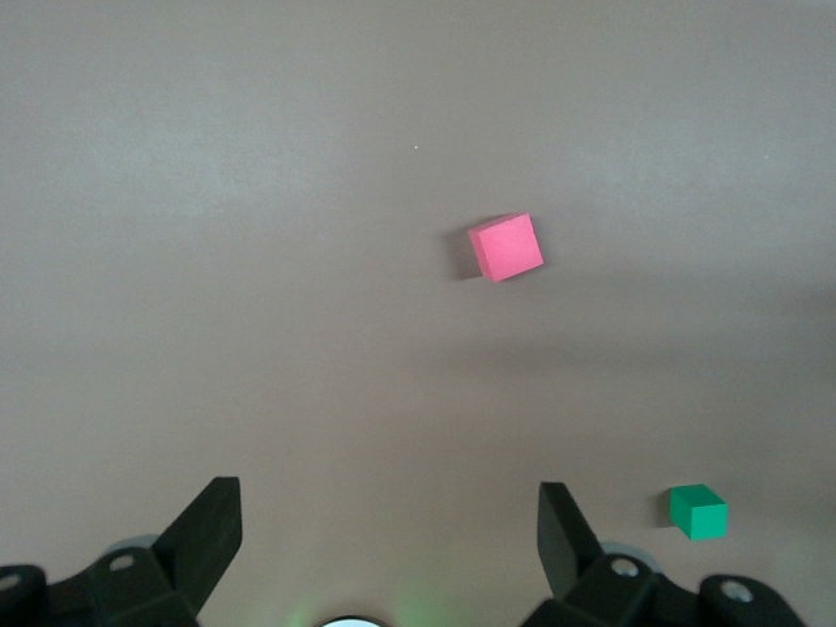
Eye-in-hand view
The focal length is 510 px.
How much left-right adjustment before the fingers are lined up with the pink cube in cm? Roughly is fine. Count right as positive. 10
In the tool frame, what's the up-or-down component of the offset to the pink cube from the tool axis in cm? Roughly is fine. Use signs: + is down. -11
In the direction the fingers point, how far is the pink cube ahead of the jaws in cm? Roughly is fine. 40
